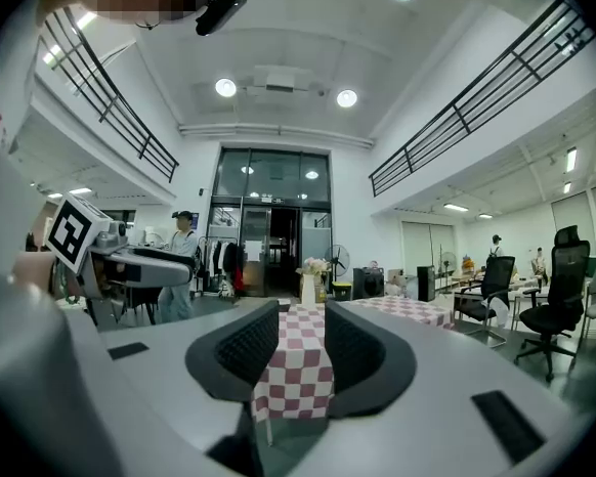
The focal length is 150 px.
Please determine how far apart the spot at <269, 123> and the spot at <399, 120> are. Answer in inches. roughly 146.6 inches
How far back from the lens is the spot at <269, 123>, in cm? 399.8 centimeters from the camera.
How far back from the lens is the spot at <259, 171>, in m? It's roughly 4.401 meters from the lens.
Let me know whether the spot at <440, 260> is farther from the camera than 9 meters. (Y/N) N
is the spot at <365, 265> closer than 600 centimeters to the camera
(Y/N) Y
